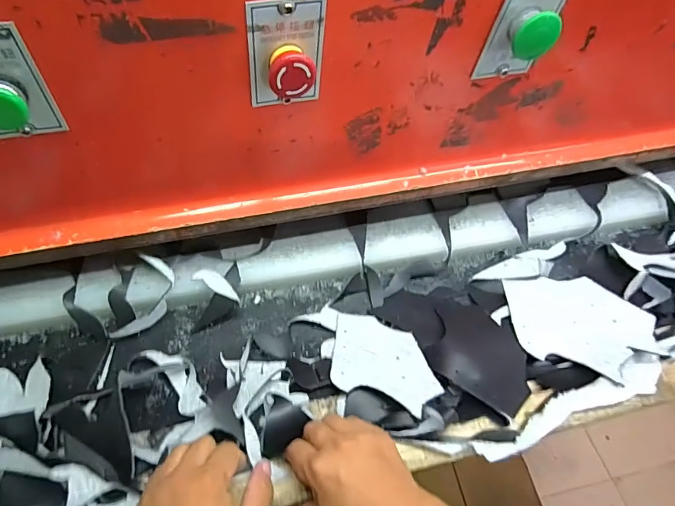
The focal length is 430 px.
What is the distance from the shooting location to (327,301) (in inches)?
20.86

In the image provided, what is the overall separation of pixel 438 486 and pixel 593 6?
1.217m

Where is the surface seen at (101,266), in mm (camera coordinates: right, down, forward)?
(-276, 17, 474)

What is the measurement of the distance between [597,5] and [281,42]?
0.280 metres

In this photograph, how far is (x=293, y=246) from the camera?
0.527 m

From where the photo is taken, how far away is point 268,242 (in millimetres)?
519

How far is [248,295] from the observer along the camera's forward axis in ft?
1.705

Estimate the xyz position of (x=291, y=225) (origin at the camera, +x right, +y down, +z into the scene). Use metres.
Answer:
(-0.060, -0.032, 0.529)

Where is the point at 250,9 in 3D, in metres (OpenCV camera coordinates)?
(-0.064, -0.175, 0.307)

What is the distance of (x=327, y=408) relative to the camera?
1.470ft

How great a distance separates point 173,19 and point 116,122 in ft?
0.344

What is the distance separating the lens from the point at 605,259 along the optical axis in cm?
60.6

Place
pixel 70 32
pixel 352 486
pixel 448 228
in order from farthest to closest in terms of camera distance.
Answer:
pixel 448 228 > pixel 352 486 > pixel 70 32

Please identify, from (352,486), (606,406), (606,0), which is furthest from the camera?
(606,406)

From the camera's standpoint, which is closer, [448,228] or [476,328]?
[476,328]

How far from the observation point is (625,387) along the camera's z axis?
0.456m

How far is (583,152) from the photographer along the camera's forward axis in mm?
585

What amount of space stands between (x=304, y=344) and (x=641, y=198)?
1.664ft

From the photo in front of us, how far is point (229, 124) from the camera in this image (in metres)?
0.391

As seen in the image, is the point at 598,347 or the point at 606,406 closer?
the point at 606,406

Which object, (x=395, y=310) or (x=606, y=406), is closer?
(x=606, y=406)

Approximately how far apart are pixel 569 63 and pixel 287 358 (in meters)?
0.417

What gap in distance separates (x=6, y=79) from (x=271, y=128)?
21.1 centimetres
